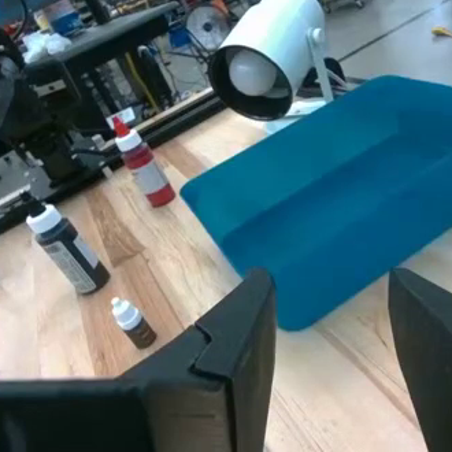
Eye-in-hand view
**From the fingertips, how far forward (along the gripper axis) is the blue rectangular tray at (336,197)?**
Around 322mm

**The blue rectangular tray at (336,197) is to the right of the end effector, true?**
Yes

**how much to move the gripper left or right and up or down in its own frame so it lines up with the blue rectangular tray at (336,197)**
Right: 35mm; down: 91mm

